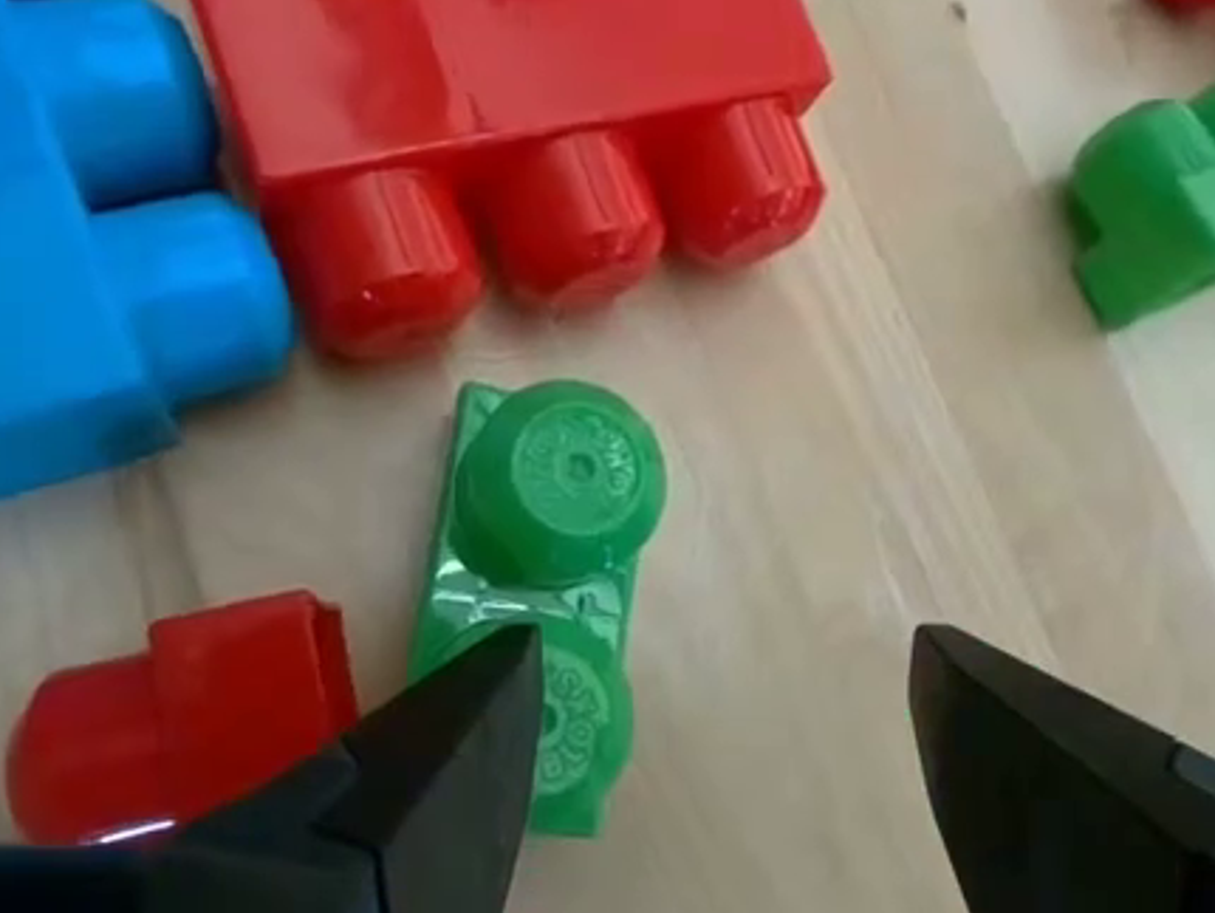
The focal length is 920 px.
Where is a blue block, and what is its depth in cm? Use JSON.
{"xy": [1, 295], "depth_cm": 10.8}
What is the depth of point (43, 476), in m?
0.128
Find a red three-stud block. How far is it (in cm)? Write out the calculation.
Location: (560, 114)
Edge pixels: (252, 172), (818, 172)
Size in pixels = 818 - 252 = 566 px
Actual size ≈ 8.7 cm
Distance from the camera = focal length · actual size / size in pixels = 920 · 8.7 / 566 = 14.1 cm
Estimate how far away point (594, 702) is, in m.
0.114
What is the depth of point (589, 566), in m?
0.122
